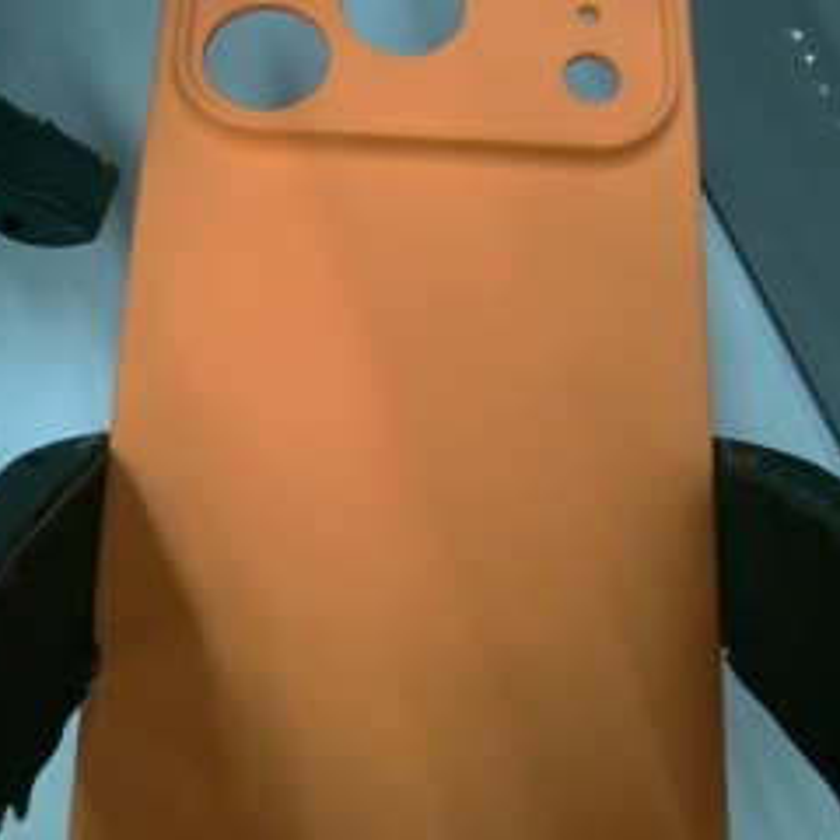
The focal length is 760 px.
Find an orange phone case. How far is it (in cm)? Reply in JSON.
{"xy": [407, 638], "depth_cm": 7.9}
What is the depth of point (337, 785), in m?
0.076
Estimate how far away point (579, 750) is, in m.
0.076
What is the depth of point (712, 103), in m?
0.157
